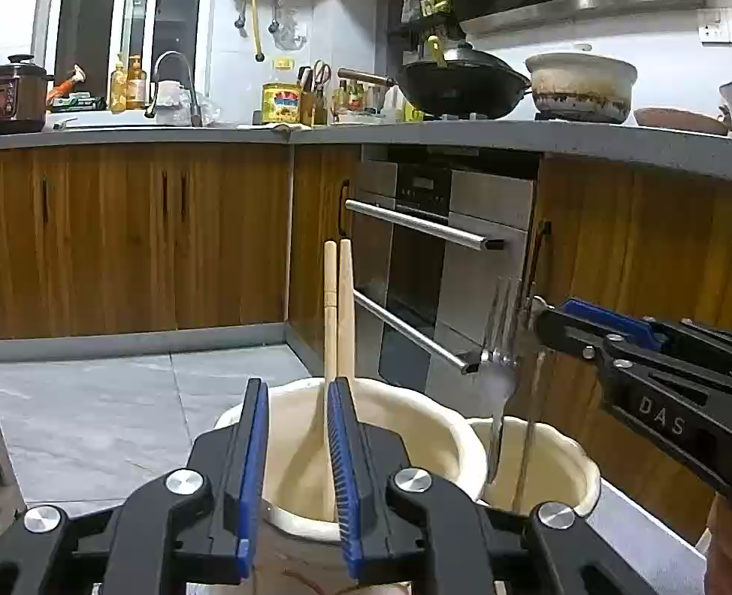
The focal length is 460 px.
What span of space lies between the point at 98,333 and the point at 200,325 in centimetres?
36.9

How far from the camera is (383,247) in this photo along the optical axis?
1052mm

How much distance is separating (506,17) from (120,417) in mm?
1677

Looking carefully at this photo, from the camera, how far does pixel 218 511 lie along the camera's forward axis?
0.232 ft

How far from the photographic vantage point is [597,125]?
499 millimetres

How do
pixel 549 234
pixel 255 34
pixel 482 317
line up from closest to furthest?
pixel 549 234
pixel 482 317
pixel 255 34

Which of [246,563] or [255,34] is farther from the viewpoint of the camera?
[255,34]

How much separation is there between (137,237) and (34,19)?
111.5 centimetres

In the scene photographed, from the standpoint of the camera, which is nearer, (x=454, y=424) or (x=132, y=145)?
(x=454, y=424)

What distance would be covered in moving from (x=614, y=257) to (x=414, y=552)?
57.0 cm

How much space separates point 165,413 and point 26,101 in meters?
1.156

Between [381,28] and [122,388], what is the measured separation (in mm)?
1773

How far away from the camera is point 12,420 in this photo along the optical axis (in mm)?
986

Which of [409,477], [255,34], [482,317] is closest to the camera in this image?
[409,477]

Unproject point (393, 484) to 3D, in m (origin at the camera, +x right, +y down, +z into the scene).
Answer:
(0.006, 0.034, 0.080)

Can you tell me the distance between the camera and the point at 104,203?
1.278 m

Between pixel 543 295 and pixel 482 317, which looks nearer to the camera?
pixel 543 295

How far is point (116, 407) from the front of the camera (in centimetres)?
117.4

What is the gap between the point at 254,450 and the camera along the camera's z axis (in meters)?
0.088

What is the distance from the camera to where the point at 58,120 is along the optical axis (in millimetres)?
1515

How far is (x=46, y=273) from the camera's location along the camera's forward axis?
48.90 inches

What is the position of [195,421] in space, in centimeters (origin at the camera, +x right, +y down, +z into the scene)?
(-46.6, 34.9, 119.4)

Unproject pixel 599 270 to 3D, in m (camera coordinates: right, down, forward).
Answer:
(0.311, -0.033, 0.558)
